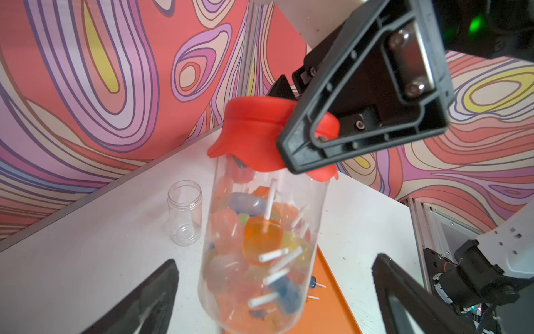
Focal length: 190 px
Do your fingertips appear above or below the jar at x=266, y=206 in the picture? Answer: In the picture, the fingertips are below the jar at x=266, y=206.
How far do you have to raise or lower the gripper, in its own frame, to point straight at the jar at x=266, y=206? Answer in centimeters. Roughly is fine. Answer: Move 3 centimeters up.
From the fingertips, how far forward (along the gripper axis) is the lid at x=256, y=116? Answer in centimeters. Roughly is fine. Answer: 2 centimeters ahead.
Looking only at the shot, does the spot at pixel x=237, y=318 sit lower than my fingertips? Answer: Yes.
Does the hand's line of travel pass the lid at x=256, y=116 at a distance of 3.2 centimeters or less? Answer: No
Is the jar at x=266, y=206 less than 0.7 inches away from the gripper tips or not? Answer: No
